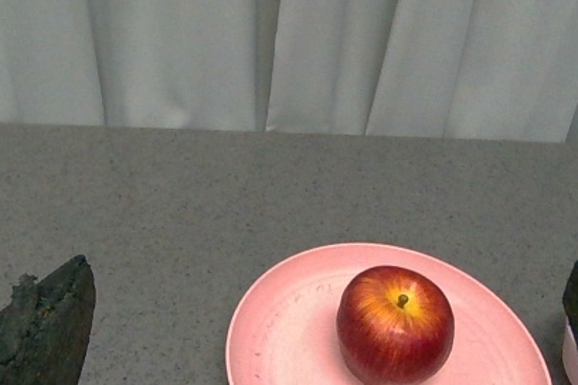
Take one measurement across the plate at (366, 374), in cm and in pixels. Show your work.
Real size ≈ 22.1 cm
Opposite edges: (228, 374), (547, 374)
Apparent size = 547 − 228 = 319 px
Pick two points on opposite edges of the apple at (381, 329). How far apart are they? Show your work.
Real size ≈ 7.6 cm
Opposite edges: (337, 329), (454, 329)
Apparent size = 454 − 337 = 117 px
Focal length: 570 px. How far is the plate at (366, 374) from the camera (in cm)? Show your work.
Distance from the camera = focal length × real size / apparent size = 570 × 22.1 / 319 = 39.5 cm
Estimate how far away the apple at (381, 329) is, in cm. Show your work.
Distance from the camera = focal length × real size / apparent size = 570 × 7.6 / 117 = 37.0 cm
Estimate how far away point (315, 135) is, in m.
0.70
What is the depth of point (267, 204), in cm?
57.9
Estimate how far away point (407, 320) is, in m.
0.36
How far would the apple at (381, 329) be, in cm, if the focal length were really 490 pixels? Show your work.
Distance from the camera = focal length × real size / apparent size = 490 × 7.6 / 117 = 31.8 cm
